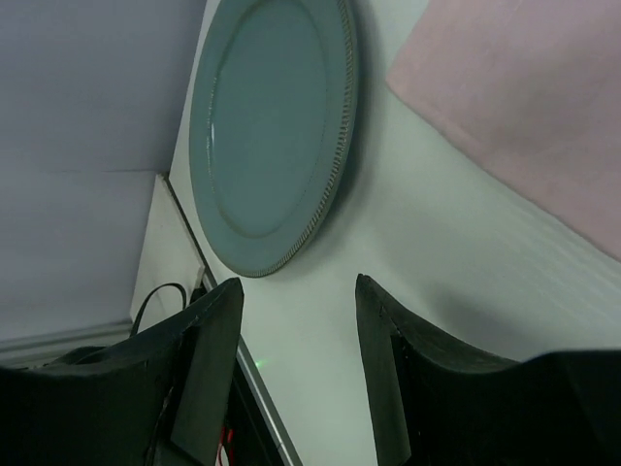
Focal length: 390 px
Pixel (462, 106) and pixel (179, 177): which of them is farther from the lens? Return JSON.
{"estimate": "pixel (179, 177)"}
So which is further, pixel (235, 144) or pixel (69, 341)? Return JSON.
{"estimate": "pixel (69, 341)"}
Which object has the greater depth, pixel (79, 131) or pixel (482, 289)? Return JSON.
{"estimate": "pixel (79, 131)"}
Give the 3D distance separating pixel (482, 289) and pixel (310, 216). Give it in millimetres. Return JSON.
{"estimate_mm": 101}
